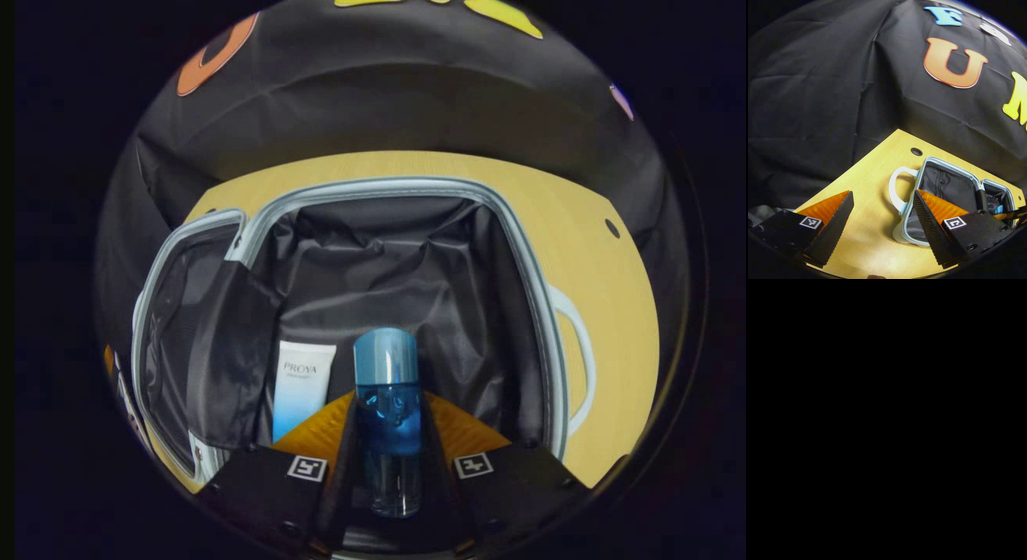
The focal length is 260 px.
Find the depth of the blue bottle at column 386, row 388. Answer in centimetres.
11.9 cm

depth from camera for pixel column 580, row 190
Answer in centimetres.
39.2 cm

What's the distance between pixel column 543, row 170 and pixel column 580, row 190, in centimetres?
14.0 cm

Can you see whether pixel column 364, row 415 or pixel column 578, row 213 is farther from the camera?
pixel column 578, row 213

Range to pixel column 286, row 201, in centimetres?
26.1 cm

